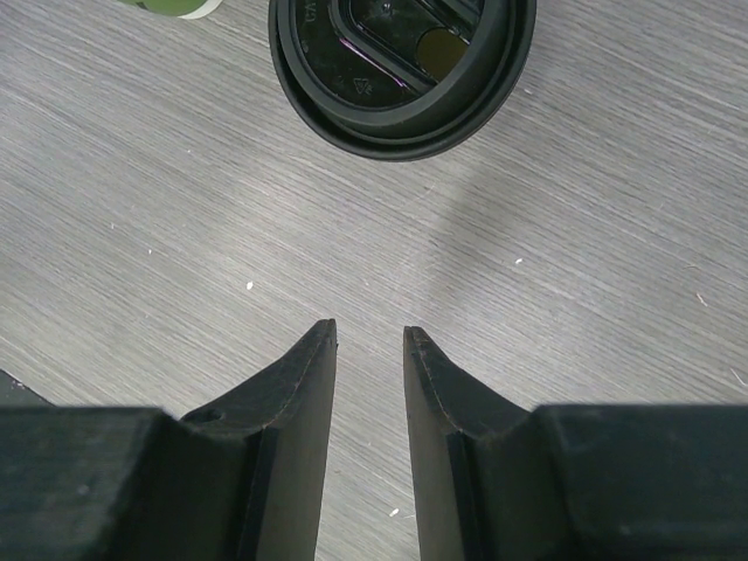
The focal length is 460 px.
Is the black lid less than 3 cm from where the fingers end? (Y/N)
N
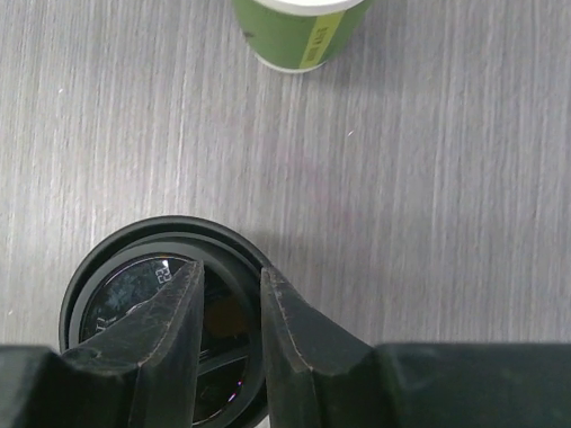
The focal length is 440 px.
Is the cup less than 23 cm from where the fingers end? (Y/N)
Y
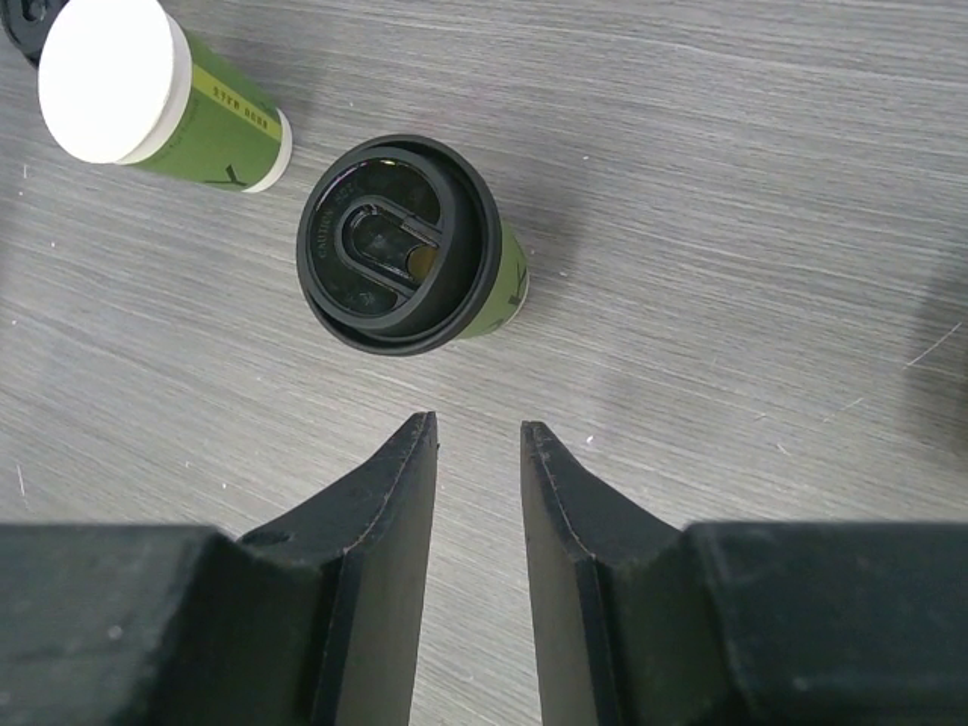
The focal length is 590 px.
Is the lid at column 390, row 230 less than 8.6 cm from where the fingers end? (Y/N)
N
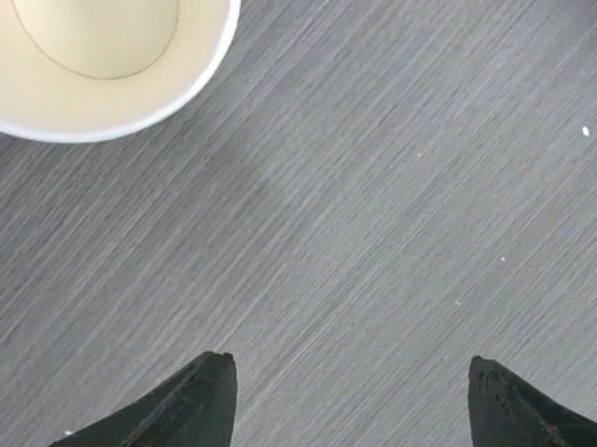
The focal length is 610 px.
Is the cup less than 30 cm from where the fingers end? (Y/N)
Y
